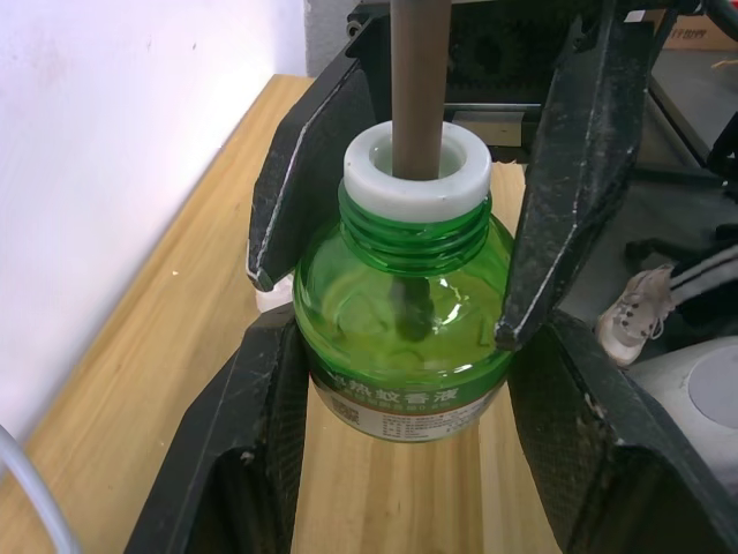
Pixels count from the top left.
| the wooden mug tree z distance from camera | not in frame |
| the white collar camera depth | 5.7 cm |
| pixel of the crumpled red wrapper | no crumpled red wrapper in this image |
| farther from viewpoint pixel (x=35, y=142) vs the pale printed label | pixel (x=35, y=142) |
| camera depth of pixel (x=104, y=127) | 28.1 cm |
| pixel (x=560, y=44) observed depth | 9.6 cm |
